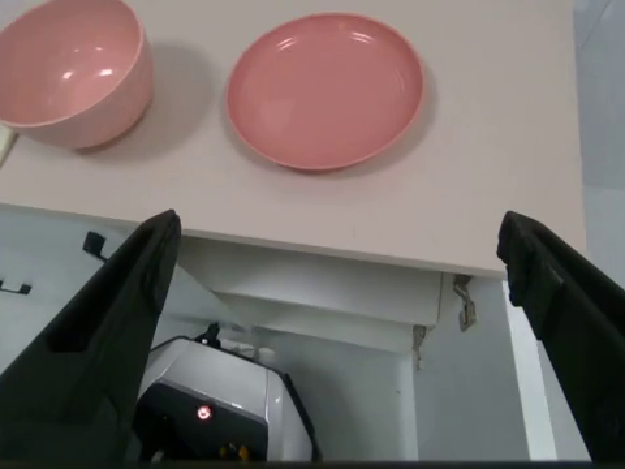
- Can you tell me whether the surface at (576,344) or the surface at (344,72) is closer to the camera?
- The surface at (576,344).
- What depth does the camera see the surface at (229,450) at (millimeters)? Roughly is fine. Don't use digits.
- Eight hundred forty-seven millimetres.
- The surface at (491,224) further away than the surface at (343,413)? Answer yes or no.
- No.
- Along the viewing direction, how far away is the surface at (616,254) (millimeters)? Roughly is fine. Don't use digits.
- One thousand twenty-four millimetres.
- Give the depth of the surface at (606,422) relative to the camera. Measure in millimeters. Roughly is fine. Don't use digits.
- Eighty millimetres.
